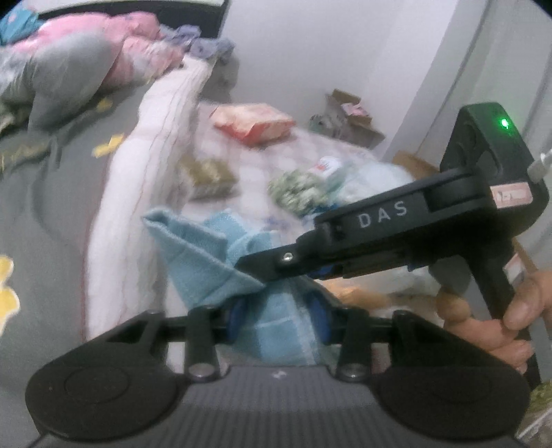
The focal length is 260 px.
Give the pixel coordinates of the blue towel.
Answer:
(206, 261)

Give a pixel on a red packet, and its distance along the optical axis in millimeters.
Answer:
(251, 122), 467 millimeters

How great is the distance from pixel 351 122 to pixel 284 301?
1813 mm

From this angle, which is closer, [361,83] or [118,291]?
[118,291]

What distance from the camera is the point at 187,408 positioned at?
0.044m

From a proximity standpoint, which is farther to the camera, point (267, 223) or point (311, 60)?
point (311, 60)

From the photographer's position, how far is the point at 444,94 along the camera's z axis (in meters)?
1.341

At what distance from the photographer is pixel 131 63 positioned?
1.426 feet

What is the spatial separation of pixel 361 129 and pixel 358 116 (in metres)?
0.103

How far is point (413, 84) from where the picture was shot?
1.357 m

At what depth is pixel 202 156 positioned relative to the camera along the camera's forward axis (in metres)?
0.402

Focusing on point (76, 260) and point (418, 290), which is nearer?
point (76, 260)

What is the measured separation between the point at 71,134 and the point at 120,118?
0.099 m

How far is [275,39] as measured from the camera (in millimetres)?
1469

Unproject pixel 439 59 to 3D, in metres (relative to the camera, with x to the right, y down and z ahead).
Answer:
(1.084, -1.186, 1.155)

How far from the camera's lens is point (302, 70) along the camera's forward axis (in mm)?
1674

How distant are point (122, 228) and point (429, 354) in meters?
0.211

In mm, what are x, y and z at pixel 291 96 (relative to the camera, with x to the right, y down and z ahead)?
(100, -1101, 1815)

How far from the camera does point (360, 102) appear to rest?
6.160 feet
